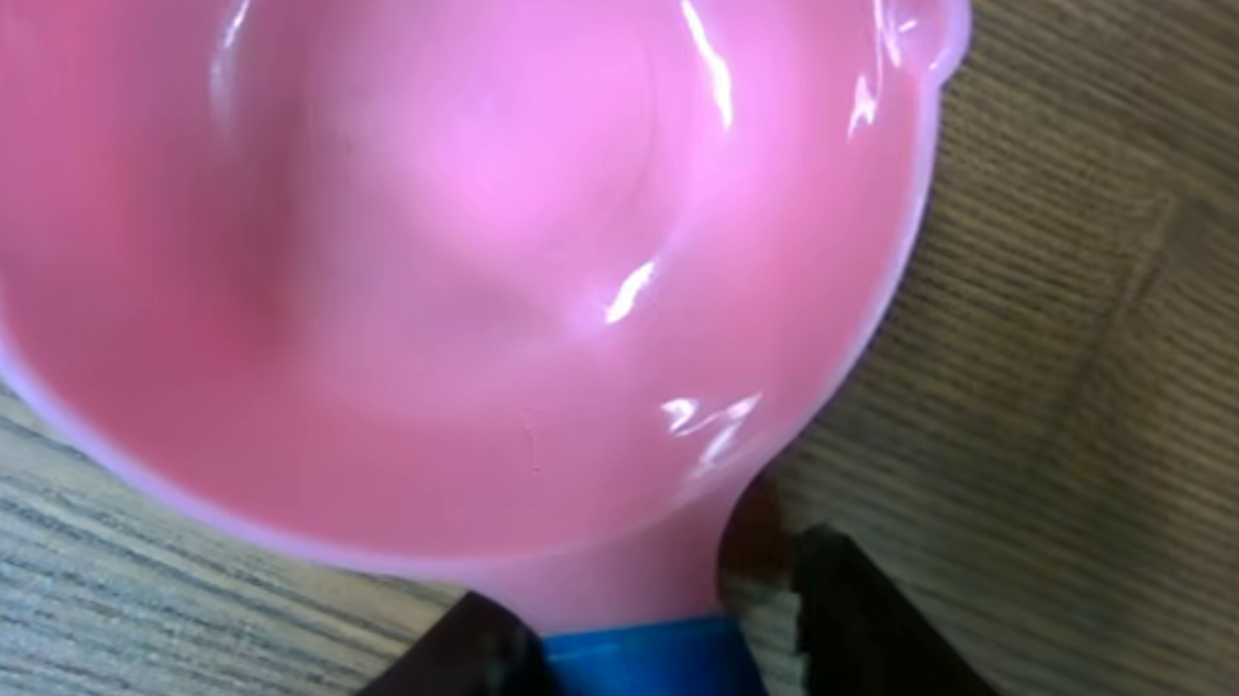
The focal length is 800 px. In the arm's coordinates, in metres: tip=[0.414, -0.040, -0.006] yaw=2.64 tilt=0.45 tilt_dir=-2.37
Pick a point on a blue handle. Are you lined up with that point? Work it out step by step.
Blue handle: pixel (663, 677)
Where the gripper would land: (692, 574)
Offset right in the picture ≈ -0.006 m
Offset up in the picture ≈ -0.002 m
Picture right, in the arm's axes = (cos(yaw), sin(yaw)) = (cos(2.64), sin(2.64)) = (-0.877, 0.481)
Picture up, in the arm's axes = (-sin(yaw), cos(yaw)) = (-0.481, -0.877)
Move = offset right * picture right + offset up * picture up = -0.006 * (-0.877, 0.481) + (-0.002) * (-0.481, -0.877) = (0.006, -0.001) m
Goal = tip + move = (0.414, -0.040) + (0.006, -0.001) = (0.420, -0.041) m
Distance to move = sqrt(0.006^2 + (-0.001)^2) = 0.006 m
Lined up (within 0.02 m)? 0.006 < 0.02, so yes
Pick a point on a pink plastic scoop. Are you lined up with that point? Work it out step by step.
Pink plastic scoop: pixel (423, 135)
Where the gripper would land: (692, 574)
Offset right in the picture ≈ -0.031 m
Offset up in the picture ≈ 0.051 m
Picture right, in the arm's axes = (cos(yaw), sin(yaw)) = (cos(2.64), sin(2.64)) = (-0.877, 0.481)
Picture up, in the arm's axes = (-sin(yaw), cos(yaw)) = (-0.481, -0.877)
Move = offset right * picture right + offset up * picture up = -0.031 * (-0.877, 0.481) + 0.051 * (-0.481, -0.877) = (0.003, -0.060) m
Goal = tip + move = (0.414, -0.040) + (0.003, -0.060) = (0.417, -0.100) m
Distance to move = sqrt(0.003^2 + (-0.060)^2) = 0.060 m
Lined up (within 0.02 m)? 0.060 >= 0.02, so no
